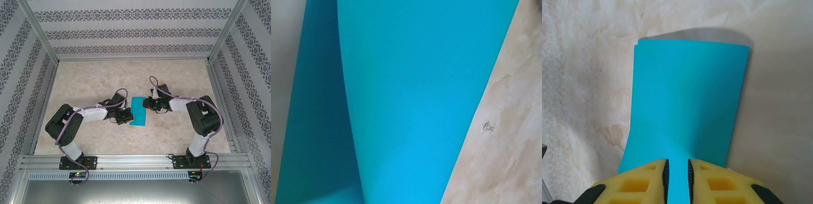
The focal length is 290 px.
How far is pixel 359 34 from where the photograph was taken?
0.294ft

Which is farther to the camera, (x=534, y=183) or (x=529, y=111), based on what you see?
(x=534, y=183)

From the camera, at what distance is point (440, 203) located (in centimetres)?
16.8

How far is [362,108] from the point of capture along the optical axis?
10.0cm

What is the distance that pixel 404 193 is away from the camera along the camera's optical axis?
13.5cm

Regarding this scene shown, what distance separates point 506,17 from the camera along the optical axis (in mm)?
144

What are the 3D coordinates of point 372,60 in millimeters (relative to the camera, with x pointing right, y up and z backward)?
(-12, 14, -97)

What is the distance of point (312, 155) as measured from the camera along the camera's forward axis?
90 millimetres

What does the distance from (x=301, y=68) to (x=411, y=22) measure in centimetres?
4.3

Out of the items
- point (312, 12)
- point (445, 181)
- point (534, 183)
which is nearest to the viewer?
point (312, 12)

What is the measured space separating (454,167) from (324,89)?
0.102 meters

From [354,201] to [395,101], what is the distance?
43 millimetres

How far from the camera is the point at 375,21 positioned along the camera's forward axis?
0.304 feet

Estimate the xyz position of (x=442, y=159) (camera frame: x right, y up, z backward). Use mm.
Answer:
(18, -30, -149)

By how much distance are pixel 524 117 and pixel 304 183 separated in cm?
16.5

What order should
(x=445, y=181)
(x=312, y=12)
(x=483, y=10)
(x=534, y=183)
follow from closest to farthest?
(x=312, y=12) < (x=483, y=10) < (x=445, y=181) < (x=534, y=183)

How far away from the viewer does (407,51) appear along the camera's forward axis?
0.106 metres

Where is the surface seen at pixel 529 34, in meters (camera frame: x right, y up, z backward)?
(0.066, 0.036, -0.170)

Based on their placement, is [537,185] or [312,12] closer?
[312,12]

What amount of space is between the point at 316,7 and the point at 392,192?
0.085 m

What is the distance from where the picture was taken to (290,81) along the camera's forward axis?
0.078 meters

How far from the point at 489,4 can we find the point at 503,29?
0.79 inches

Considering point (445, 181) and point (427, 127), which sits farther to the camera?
point (445, 181)
